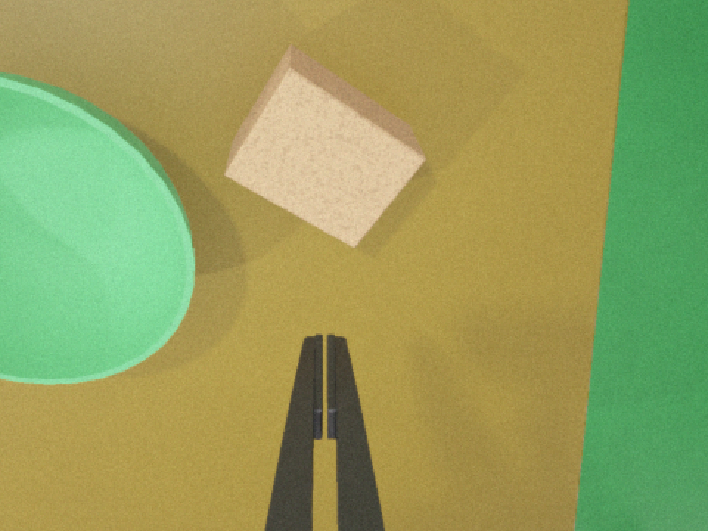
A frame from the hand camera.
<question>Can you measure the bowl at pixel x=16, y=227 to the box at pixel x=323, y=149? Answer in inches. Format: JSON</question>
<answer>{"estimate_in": 6.0}</answer>
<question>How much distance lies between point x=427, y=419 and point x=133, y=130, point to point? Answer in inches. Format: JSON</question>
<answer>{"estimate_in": 9.5}</answer>
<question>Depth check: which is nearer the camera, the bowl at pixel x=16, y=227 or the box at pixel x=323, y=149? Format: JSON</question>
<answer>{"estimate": "box"}</answer>
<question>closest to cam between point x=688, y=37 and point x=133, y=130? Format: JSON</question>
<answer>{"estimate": "point x=133, y=130"}</answer>
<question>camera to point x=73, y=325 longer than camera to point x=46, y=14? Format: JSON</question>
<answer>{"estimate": true}</answer>
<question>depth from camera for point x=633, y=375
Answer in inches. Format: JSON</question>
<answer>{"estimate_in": 50.3}</answer>
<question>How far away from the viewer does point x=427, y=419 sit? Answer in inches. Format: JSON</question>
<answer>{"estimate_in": 13.9}</answer>
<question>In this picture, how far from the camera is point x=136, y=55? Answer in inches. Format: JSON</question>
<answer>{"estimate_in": 8.6}</answer>
